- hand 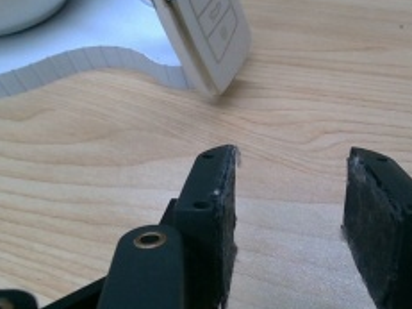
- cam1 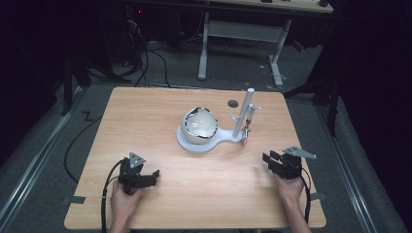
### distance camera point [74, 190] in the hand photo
18 cm

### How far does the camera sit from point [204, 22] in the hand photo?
17 cm

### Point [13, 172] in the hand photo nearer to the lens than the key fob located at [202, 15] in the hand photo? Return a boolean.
false

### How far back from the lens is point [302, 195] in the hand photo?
16 cm

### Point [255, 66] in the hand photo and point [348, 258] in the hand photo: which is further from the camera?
point [255, 66] in the hand photo

